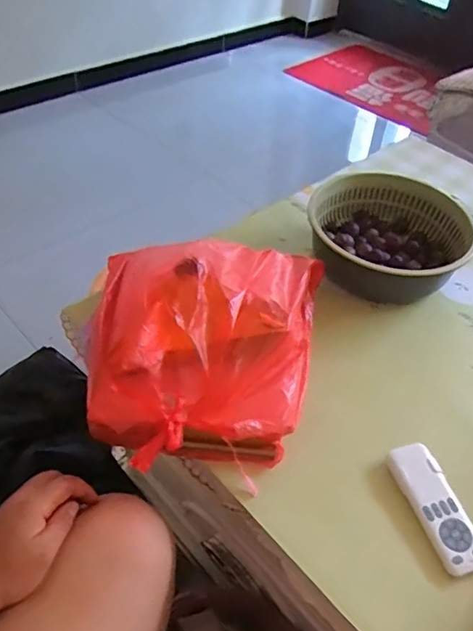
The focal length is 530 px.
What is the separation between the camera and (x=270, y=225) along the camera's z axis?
855 millimetres

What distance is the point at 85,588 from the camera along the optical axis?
456 mm

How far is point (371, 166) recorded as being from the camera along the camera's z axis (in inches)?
39.79

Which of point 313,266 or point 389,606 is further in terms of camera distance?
point 313,266

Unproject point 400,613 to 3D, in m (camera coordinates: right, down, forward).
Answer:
(0.149, 0.269, 0.479)

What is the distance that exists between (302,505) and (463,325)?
1.116ft

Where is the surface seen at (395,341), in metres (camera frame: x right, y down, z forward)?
(0.211, 0.035, 0.708)

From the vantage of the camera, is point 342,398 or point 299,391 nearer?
point 299,391

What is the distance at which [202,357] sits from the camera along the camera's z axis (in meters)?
0.536

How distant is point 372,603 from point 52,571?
0.289 meters

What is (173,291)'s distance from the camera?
55.8 centimetres

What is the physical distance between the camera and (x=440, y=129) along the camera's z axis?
1430 millimetres

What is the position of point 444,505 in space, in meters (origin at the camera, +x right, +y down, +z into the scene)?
(0.201, 0.183, 0.512)

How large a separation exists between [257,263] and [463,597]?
0.401 m

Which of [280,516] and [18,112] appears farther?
[18,112]

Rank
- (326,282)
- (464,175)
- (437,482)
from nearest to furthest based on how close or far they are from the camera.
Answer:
(437,482)
(326,282)
(464,175)

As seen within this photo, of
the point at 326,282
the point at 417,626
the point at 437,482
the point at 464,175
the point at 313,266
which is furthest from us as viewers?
the point at 464,175

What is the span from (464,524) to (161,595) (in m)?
0.292

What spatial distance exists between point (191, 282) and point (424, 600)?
37.4 cm

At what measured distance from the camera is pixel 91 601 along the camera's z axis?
452 millimetres

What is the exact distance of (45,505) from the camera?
0.485 m

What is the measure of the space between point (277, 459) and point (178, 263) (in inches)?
9.11

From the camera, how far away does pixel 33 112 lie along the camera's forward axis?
2.000 meters
